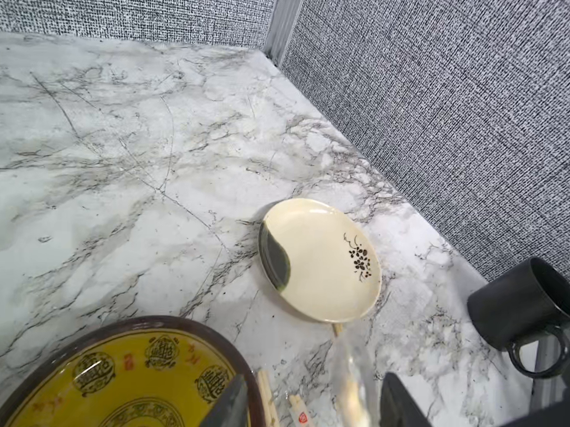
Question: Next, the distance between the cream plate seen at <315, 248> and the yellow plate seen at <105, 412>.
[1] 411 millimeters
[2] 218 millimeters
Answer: [2]

